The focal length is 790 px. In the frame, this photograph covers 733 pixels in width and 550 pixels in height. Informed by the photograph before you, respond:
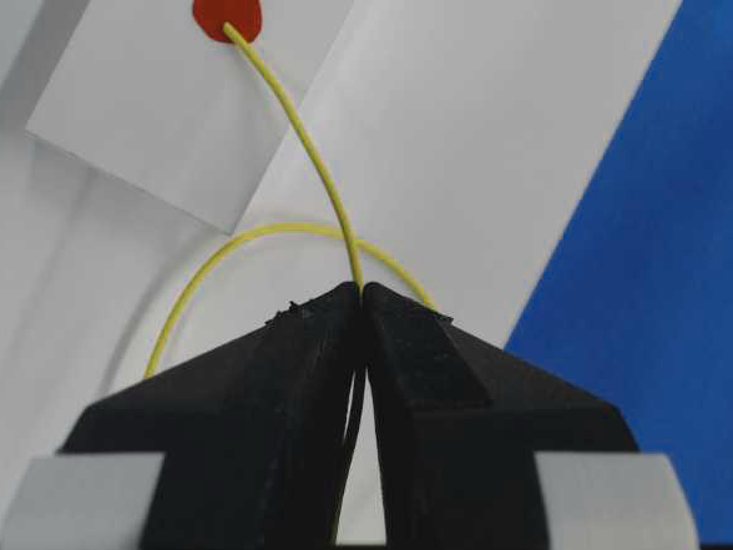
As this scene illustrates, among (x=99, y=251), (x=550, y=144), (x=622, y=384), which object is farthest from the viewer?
(x=622, y=384)

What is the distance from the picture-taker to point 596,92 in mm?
234

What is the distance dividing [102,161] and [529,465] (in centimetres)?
14.7

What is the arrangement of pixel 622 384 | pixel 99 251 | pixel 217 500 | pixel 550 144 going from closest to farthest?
1. pixel 217 500
2. pixel 99 251
3. pixel 550 144
4. pixel 622 384

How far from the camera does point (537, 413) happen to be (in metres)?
0.07

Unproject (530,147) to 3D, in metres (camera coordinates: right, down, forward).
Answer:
(0.048, -0.037, 0.232)

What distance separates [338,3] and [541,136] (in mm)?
75

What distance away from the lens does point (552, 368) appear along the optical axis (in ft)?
0.82

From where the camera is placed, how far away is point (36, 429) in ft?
0.68

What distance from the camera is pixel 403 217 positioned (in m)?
0.23

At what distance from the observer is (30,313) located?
20.3 centimetres

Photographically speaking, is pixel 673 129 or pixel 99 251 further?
pixel 673 129

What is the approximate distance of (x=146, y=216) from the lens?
20.7 centimetres

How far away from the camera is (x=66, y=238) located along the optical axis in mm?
203

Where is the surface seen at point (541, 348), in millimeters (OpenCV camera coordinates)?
(54, 23, 247)

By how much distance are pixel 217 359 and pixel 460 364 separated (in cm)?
3.0

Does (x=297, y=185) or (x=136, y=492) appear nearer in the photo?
(x=136, y=492)

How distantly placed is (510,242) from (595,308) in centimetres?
3.8

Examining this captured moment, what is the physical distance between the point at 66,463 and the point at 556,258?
7.73 inches

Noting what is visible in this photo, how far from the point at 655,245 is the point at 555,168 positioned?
44 millimetres

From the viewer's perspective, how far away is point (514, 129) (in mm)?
230

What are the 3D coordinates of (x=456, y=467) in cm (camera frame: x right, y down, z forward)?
(0.8, 1.7, 6.9)

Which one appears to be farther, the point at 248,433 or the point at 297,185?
the point at 297,185
